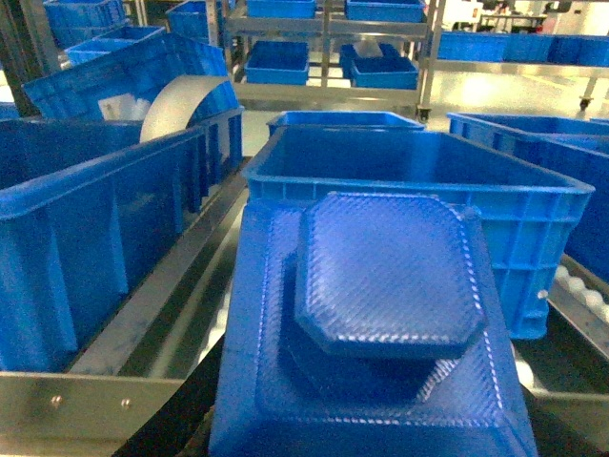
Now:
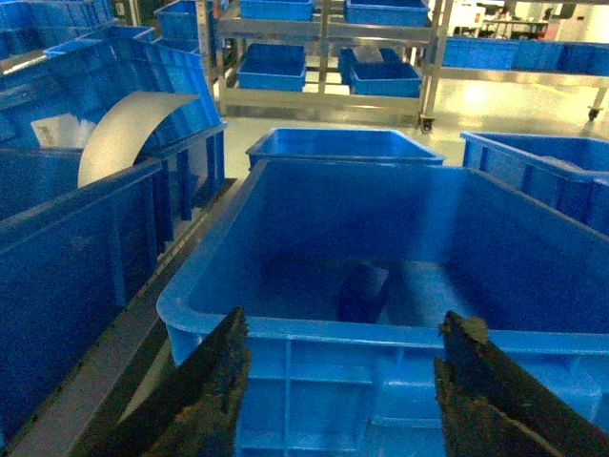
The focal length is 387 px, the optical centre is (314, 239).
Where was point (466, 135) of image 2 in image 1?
[450, 115]
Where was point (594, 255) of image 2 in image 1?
[513, 172]
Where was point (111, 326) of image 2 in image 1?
[173, 247]
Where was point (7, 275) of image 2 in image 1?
[129, 182]
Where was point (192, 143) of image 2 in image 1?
[221, 120]
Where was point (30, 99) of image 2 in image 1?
[99, 83]
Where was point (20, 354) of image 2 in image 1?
[133, 239]
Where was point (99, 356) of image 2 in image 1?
[173, 255]
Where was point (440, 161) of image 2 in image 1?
[421, 128]
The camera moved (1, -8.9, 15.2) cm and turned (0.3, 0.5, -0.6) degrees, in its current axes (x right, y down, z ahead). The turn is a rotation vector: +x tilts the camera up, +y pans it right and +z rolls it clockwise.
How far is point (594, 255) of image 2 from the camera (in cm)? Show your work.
Same point in image 1: (513, 172)
Lens distortion: small
Without the rotation = (513, 172) rotated by (-0.3, -0.5, 0.6) degrees = (509, 176)
Disparity in x = 509 - 594 = -85 px
Pixels from centre = 509 - 314 = 195 px
Depth = (focal length · move right - pixels from centre · move ahead) / disparity = (387 · 1 - 195 · 15.2) / (-85) = (387 - 2964) / (-85) = -2577 / (-85) = 30.3 cm
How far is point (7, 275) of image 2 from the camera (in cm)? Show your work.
Same point in image 1: (129, 182)
Lens distortion: small
Without the rotation = (129, 182) rotated by (-0.3, -0.5, 0.6) degrees = (126, 182)
Disparity in x = 126 - 7 = 119 px
Pixels from centre = 126 - 314 = -188 px
Depth = (focal length · move right - pixels from centre · move ahead) / disparity = (387 · 1 - (-188) · 15.2) / 119 = (387 - (-2857.6)) / 119 = 3244.6 / 119 = 27.3 cm
